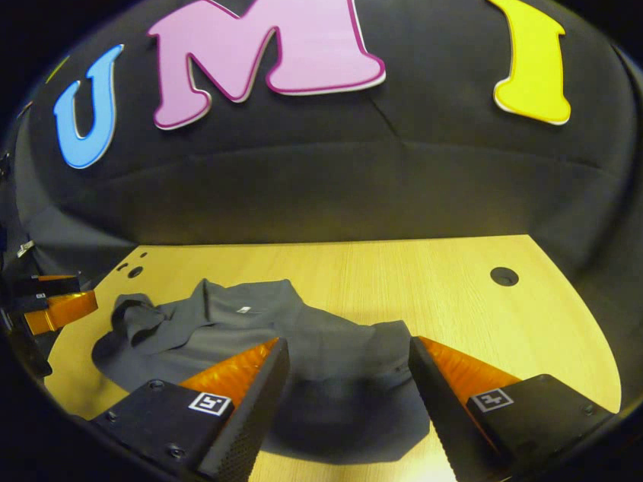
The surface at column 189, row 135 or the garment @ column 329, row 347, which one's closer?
The garment @ column 329, row 347
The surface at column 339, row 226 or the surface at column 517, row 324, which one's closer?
The surface at column 517, row 324
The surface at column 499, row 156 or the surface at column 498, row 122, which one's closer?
The surface at column 498, row 122
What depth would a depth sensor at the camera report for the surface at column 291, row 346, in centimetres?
29.1 centimetres
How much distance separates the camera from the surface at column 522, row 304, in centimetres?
26.6 centimetres
